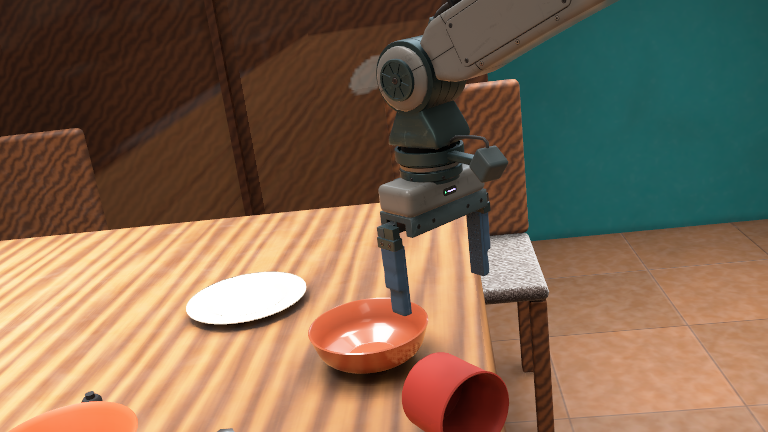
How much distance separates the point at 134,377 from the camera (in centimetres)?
108.2

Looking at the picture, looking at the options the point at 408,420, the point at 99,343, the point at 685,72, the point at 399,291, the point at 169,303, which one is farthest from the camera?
the point at 685,72

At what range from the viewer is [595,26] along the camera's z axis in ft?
10.43

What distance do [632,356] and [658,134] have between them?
1.29m

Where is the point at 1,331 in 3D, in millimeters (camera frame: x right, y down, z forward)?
(-680, 205, 1304)

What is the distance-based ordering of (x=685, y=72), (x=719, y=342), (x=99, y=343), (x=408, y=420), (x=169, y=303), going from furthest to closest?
(x=685, y=72) > (x=719, y=342) > (x=169, y=303) > (x=99, y=343) > (x=408, y=420)

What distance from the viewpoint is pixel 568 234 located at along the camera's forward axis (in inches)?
137.45

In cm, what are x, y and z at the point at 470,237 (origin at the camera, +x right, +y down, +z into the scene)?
(9.6, 2.4, 81.4)

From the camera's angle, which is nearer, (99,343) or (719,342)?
(99,343)

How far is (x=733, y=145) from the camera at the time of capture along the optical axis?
3.31 meters

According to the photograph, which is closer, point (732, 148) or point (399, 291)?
point (399, 291)

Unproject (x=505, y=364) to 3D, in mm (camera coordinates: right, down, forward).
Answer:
(411, 502, 2479)

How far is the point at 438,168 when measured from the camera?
0.71 metres

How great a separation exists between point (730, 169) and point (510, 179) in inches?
64.97

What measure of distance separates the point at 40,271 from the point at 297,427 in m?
0.94

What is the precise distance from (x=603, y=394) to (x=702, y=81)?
65.89 inches

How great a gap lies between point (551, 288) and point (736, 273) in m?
0.72

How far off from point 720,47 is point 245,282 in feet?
8.68

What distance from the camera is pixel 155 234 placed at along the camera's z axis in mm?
1738

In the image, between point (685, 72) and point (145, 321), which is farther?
point (685, 72)

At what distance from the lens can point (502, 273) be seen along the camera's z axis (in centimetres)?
201.3

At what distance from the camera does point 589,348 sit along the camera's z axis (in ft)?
8.23

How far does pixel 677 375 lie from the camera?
2.29 m
